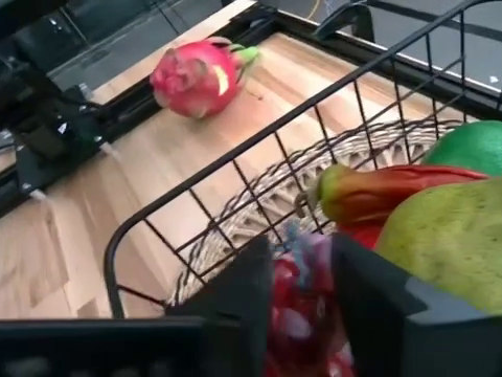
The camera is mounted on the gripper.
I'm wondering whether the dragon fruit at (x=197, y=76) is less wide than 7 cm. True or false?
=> False.
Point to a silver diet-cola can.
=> Not visible.
